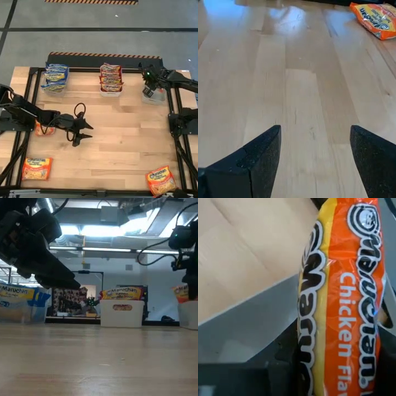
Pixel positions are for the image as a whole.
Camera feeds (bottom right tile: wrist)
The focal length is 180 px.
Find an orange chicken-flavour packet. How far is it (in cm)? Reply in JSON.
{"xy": [349, 303], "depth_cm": 6.6}
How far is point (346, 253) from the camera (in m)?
0.070
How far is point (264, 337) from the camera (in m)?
0.196
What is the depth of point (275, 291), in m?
0.202
